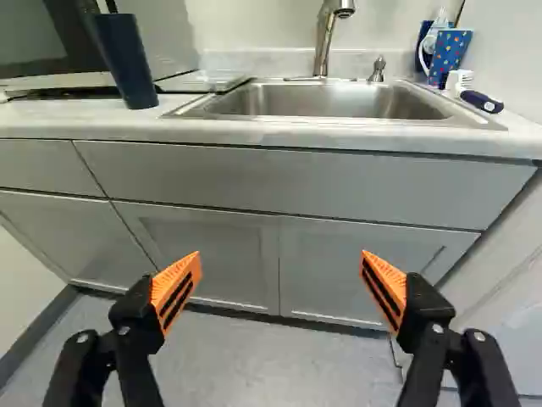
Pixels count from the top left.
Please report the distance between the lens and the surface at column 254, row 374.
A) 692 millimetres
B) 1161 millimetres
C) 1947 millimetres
A

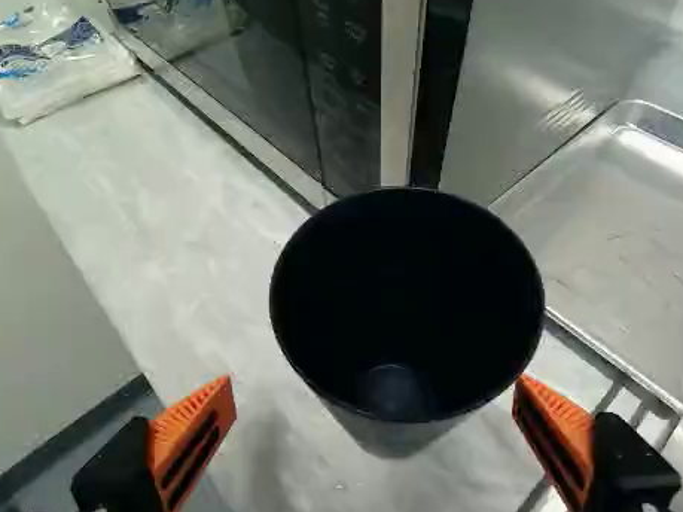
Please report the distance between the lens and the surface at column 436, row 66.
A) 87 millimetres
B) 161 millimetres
B

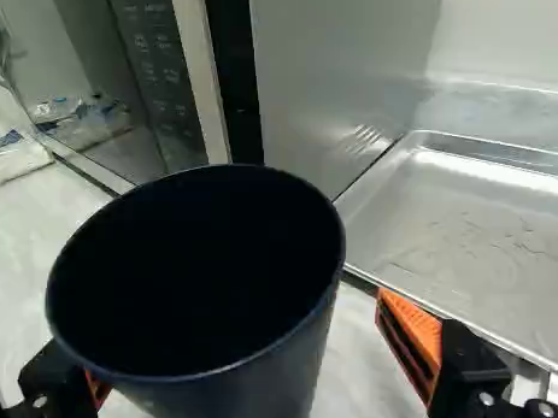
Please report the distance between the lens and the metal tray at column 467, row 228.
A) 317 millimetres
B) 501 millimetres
A

